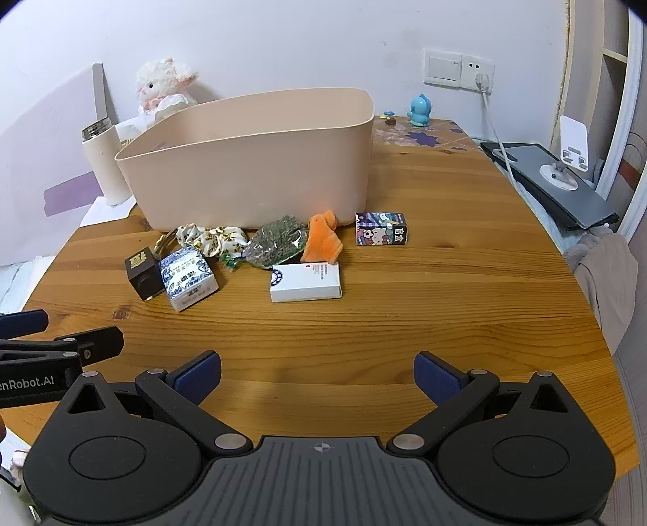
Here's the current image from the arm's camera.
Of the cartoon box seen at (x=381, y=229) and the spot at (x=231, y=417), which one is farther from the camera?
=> the cartoon box seen at (x=381, y=229)
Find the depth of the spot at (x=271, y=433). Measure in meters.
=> roughly 0.182 m
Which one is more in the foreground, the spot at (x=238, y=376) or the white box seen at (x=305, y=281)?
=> the spot at (x=238, y=376)
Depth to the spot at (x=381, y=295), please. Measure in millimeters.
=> roughly 258 mm
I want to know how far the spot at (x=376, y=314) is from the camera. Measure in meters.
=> roughly 0.244 m
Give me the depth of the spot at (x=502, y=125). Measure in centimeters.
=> roughly 59.1 cm
